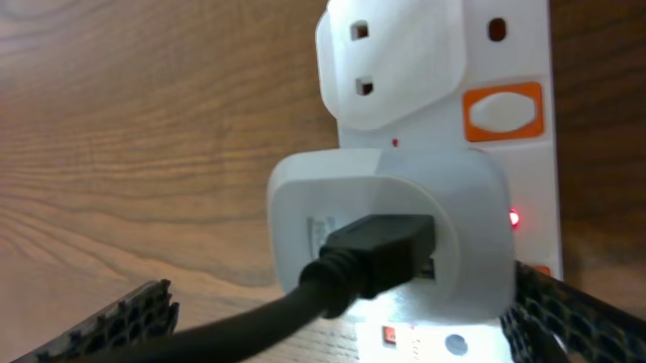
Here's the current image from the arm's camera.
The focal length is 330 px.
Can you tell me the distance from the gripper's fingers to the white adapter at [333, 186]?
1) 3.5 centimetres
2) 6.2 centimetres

1) 3.5 centimetres

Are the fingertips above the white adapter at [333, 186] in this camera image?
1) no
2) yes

1) no

